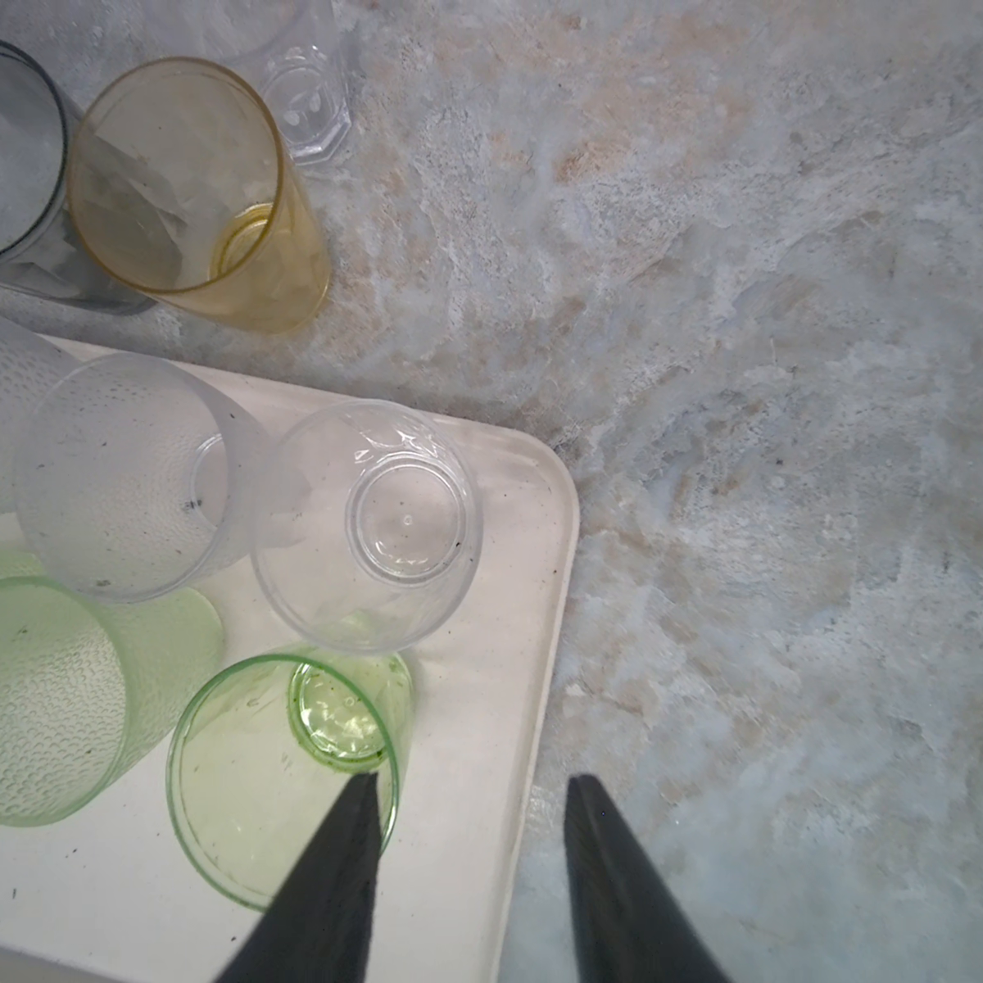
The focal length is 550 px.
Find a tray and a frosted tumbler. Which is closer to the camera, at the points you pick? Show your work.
Tray: pixel (80, 899), depth ≈ 25.4 cm
Frosted tumbler: pixel (64, 681), depth ≈ 17.5 cm
Depths: 17.5 < 25.4
Closer: frosted tumbler
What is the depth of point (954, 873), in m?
0.230
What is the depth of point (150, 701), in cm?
18.4
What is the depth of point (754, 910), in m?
0.235
